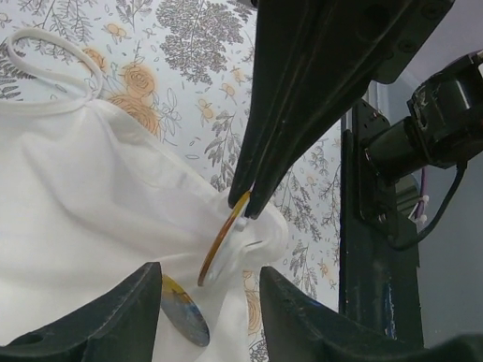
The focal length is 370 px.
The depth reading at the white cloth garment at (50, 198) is 229 mm.
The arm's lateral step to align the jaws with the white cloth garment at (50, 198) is 101 mm to the left.
